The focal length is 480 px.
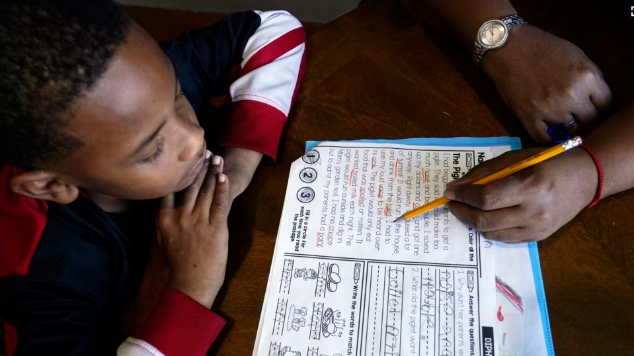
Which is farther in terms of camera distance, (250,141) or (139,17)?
(139,17)

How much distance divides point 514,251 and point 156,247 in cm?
46

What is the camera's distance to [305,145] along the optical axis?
676mm

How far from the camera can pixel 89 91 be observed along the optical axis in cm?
43

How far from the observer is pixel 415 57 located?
710 mm

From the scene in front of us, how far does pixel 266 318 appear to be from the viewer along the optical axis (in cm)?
55

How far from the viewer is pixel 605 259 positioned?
54cm

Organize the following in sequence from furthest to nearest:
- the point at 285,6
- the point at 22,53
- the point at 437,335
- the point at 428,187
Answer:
the point at 285,6 → the point at 428,187 → the point at 437,335 → the point at 22,53

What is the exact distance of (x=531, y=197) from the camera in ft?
1.75

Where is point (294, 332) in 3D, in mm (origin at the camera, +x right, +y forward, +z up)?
(-26, 543, -177)

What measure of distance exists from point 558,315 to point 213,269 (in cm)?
40

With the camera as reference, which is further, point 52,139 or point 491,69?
point 491,69

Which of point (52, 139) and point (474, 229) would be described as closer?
point (52, 139)

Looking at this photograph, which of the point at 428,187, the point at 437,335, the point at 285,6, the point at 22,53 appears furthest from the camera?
the point at 285,6

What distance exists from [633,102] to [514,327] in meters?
0.32

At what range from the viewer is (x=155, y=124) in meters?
0.50

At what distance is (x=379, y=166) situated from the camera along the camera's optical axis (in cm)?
64

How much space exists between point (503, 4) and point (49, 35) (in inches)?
22.6

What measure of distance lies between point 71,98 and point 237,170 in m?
0.27

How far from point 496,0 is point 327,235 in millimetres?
412

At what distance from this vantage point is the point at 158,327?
550 mm

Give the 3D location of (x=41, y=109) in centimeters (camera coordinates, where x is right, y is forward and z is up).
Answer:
(-25, 43, 6)

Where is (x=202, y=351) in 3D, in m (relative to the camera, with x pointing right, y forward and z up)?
(-0.13, 0.54, -0.20)
